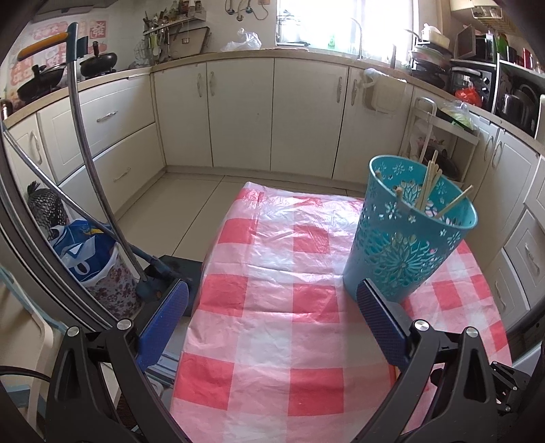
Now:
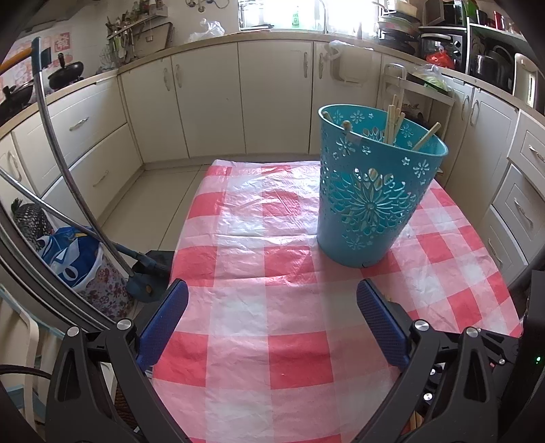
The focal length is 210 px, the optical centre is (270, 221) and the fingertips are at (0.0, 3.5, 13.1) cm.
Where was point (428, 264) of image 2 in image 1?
[439, 311]
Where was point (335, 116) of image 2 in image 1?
[379, 167]
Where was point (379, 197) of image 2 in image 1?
[413, 259]
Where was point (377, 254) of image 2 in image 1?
[397, 301]
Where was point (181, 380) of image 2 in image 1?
[203, 402]
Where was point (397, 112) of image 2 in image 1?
[435, 169]
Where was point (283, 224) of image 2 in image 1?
[312, 261]
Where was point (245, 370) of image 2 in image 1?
[265, 397]
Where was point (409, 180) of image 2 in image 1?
[442, 247]
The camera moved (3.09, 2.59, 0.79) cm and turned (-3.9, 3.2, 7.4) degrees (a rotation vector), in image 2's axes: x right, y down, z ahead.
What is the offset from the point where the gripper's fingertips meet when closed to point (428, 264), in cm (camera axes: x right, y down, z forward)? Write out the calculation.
Same point in image 1: (439, 311)
Lens distortion: too large to triangulate
Depth ≈ 22.4 cm
Right of the camera ≈ 21.6 cm
Down from the camera ≈ 6.0 cm
From the fingertips = (right, down, depth) − fingertips = (21.6, 6.0, 22.4) − (0.0, 3.5, 13.1) = (21.6, 2.5, 9.3) cm
Between the fingers? no
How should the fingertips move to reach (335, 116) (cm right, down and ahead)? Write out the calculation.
Same point in image 1: (379, 167)
Lens distortion: too large to triangulate
Depth ≈ 20.3 cm
Right of the camera ≈ 7.1 cm
Down from the camera ≈ -11.6 cm
From the fingertips = (right, down, depth) − fingertips = (7.1, -11.6, 20.3) − (0.0, 3.5, 13.1) = (7.1, -15.1, 7.2) cm
Between the fingers? no
